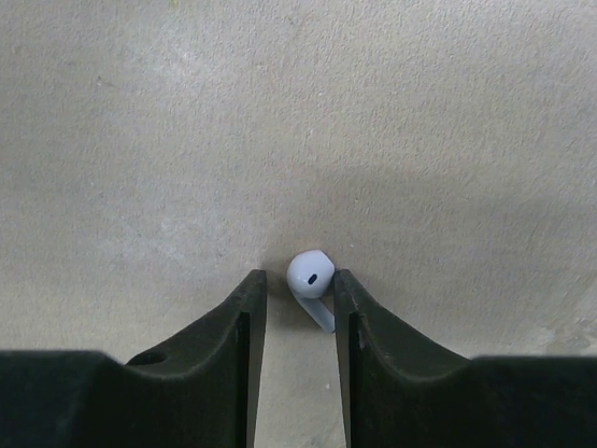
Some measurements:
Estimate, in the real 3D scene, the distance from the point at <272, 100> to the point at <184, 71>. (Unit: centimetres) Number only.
2.8
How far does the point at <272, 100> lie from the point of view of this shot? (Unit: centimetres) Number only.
13.0
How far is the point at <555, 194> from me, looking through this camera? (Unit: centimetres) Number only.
13.5
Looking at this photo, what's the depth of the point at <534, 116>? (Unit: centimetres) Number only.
12.8
